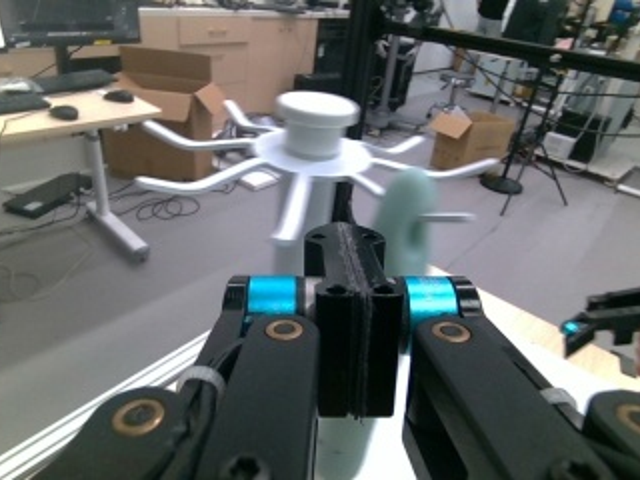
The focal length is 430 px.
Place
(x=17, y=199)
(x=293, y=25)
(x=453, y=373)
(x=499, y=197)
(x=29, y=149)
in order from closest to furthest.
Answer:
(x=453, y=373), (x=29, y=149), (x=17, y=199), (x=499, y=197), (x=293, y=25)

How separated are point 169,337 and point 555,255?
1.925 m

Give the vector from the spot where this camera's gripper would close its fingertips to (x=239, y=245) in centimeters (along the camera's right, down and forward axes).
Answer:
(-37.8, 1.7, 186.2)

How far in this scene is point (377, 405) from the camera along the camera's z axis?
0.087 m

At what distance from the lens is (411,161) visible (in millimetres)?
3183

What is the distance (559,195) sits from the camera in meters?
3.009

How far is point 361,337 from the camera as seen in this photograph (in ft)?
0.276

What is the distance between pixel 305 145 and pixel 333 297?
69 millimetres

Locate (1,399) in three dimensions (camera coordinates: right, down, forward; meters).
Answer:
(-0.896, 0.447, 1.162)

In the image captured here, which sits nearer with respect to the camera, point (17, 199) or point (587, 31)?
point (17, 199)

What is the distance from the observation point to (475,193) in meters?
2.854

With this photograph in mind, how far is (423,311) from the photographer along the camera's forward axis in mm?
86

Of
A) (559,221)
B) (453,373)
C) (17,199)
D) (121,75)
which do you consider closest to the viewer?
(453,373)

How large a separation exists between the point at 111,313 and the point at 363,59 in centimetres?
123.3

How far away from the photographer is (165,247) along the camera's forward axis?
1884mm

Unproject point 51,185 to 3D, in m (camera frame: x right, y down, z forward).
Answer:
(-1.385, -0.283, 2.145)

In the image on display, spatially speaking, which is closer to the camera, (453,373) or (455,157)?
(453,373)

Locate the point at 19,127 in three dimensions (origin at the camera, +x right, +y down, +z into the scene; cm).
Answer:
(-88.8, -33.4, 122.1)

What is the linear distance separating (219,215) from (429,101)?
3117mm

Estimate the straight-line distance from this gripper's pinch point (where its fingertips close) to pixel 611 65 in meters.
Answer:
1.224

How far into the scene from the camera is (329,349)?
0.084 m

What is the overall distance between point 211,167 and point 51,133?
4.352ft

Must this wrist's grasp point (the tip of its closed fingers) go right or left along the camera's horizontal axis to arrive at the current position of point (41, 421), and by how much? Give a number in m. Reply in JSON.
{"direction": "left", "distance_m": 0.760}

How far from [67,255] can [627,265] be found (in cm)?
268.1

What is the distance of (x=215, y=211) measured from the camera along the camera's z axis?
220.7 centimetres

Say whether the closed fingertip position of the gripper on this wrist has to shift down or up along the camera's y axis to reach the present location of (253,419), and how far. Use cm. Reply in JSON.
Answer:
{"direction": "down", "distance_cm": 1.6}

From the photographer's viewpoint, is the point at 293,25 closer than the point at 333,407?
No
